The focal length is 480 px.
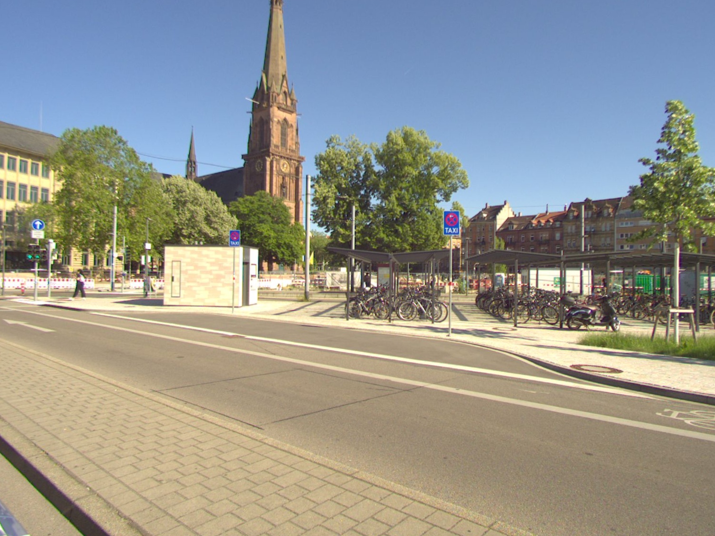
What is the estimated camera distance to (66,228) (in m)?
60.4

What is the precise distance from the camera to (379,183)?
58.9 m

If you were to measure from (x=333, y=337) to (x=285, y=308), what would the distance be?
11.6 meters

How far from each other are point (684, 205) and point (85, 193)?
64.2m

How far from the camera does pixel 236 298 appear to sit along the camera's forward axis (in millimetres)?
22036

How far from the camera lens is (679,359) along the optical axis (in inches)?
366

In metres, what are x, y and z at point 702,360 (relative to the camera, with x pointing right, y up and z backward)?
(6.78, -1.77, -9.35)

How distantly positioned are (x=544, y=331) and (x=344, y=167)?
51075 mm

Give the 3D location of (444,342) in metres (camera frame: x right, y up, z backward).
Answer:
(2.05, -1.72, -11.30)

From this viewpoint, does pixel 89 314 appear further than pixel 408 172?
No

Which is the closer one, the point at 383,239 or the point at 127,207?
the point at 383,239

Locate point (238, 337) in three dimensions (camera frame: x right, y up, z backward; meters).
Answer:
(-3.07, -1.75, -12.32)

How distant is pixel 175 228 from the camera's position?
72.5m

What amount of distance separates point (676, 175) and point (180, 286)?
19.6 meters

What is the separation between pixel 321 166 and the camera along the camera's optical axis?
200 feet

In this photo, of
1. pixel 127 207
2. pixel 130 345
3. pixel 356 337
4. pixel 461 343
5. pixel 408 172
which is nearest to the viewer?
pixel 130 345

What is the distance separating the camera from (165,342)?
10.9 metres

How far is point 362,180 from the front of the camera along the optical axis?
67.0m

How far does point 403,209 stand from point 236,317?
4399cm

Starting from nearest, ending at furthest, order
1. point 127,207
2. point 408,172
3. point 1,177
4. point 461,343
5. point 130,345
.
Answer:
point 130,345 → point 461,343 → point 408,172 → point 127,207 → point 1,177

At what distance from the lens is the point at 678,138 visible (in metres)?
11.4

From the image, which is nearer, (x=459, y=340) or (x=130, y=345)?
(x=130, y=345)

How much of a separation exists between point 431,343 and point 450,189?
51.5m
